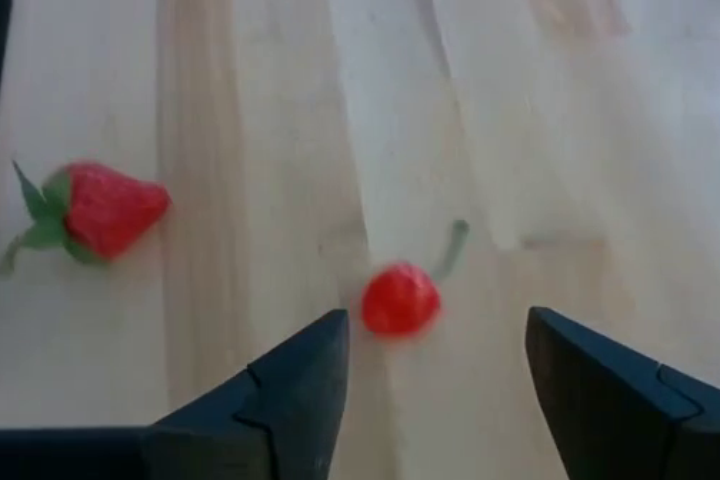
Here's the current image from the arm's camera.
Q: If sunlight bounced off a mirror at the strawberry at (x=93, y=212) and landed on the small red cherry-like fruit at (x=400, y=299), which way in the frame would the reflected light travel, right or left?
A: Right
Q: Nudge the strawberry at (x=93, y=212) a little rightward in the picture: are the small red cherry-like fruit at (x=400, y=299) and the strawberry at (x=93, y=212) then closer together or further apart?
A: Closer together
